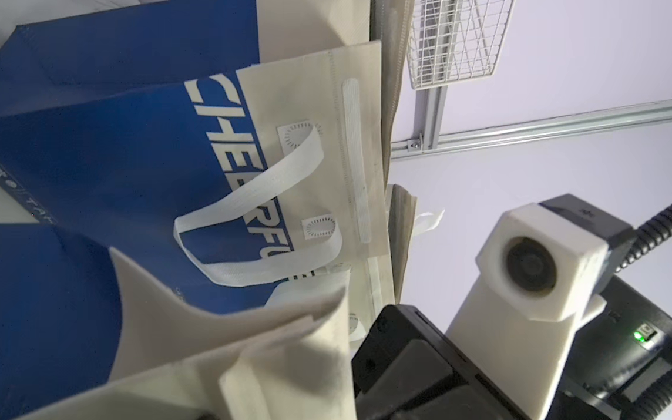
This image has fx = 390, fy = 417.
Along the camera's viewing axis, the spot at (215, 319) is 10.2 cm out.
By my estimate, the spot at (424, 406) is 15.0 cm from the camera.
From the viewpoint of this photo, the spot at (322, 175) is 28.9 cm away.
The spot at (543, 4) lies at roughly 58.9 cm from the camera.
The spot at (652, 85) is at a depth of 79.0 cm.
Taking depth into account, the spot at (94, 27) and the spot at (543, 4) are 58.3 cm apart.
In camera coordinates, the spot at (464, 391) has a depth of 16.0 cm.
